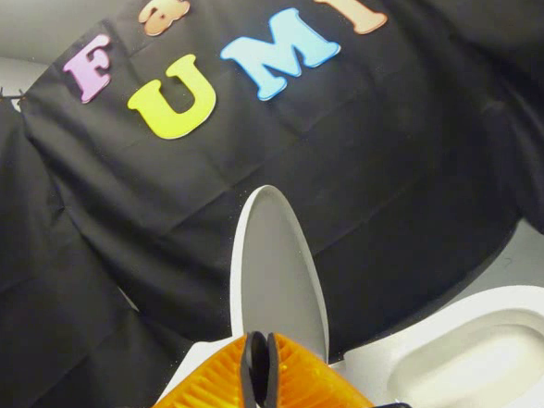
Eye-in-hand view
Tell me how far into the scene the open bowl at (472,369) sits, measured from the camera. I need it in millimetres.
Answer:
323 millimetres
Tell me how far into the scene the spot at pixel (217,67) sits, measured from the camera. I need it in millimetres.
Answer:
973 millimetres
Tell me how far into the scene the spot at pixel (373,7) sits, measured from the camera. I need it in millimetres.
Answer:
920 millimetres
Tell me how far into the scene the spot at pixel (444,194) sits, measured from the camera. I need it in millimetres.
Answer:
1034 millimetres
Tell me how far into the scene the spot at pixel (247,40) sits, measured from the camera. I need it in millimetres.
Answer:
951 millimetres
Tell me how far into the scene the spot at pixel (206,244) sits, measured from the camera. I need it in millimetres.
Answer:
1023 millimetres
